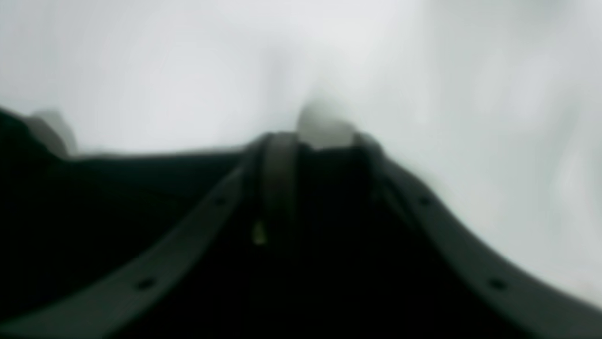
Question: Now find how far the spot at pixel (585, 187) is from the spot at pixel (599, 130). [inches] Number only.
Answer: 0.8

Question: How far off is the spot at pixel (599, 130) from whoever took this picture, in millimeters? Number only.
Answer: 103

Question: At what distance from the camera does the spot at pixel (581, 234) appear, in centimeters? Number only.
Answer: 10.5

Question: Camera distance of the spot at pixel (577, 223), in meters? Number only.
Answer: 0.105

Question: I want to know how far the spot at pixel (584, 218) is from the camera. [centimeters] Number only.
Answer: 10.4

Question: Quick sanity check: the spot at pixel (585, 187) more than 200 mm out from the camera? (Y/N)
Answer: N.

